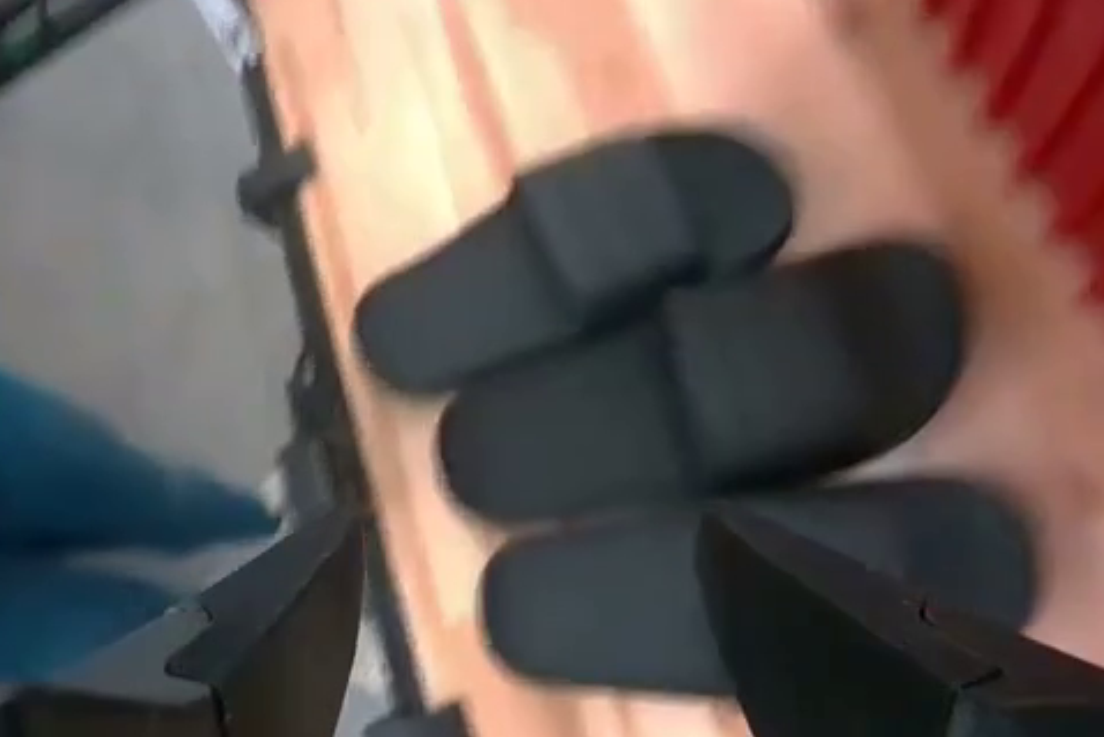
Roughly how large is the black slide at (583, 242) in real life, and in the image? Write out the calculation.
Real span ≈ 23.1 cm
Opposite edges: (356, 330), (776, 169)
Span in pixels = sqrt((776 - 356)^2 + (330 - 169)^2) = 450 px
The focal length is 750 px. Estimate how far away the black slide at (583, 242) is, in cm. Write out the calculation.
Depth = focal length * real span / span in pixels = 750 * 23.1 / 450 = 38.5 cm
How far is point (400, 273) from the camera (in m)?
0.424
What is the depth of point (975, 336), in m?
0.343
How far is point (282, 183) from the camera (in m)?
0.494
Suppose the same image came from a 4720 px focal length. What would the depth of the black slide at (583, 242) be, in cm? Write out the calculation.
Depth = focal length * real span / span in pixels = 4720 * 23.1 / 450 = 242.3 cm
